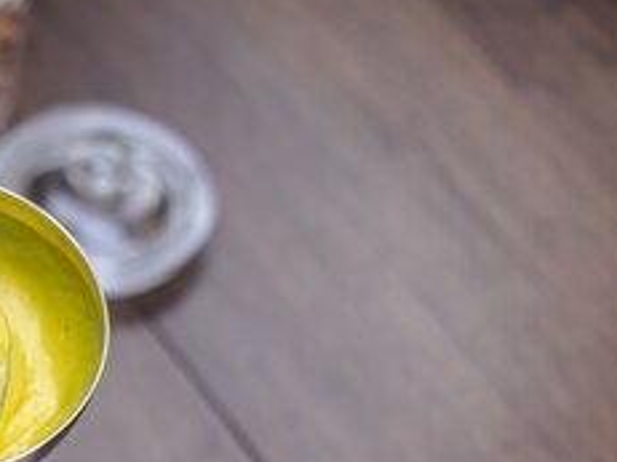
From this vantage point, how far off is the metal jar lid at <113, 190>? -> 114.2 cm.
Tell me if point <100, 188> is nearer to the camera than 300 cm. -> Yep.
i need the depth for point <295, 62> -> 118.8 cm.
In this picture, how far from the camera is point <209, 110>? -> 117.2 cm.
How far into the scene is point <198, 388>, counting from the camera? -> 108.1 cm.
From the metal jar lid at <113, 190>, how far is point <295, 62>? -> 11.7 cm.
what is distance between point <100, 188> and point <209, 110> -> 7.0 cm.
